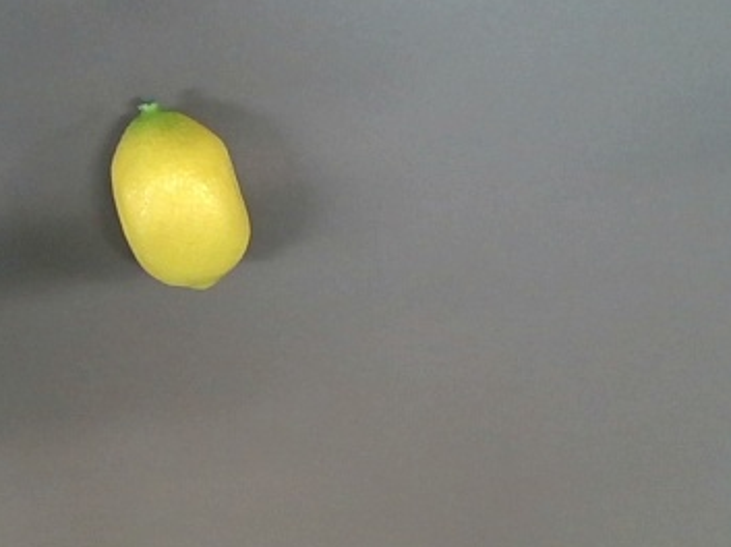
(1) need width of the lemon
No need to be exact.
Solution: 6 cm.
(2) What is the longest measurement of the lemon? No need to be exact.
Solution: 9 cm.
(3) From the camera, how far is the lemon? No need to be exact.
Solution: 36 cm.
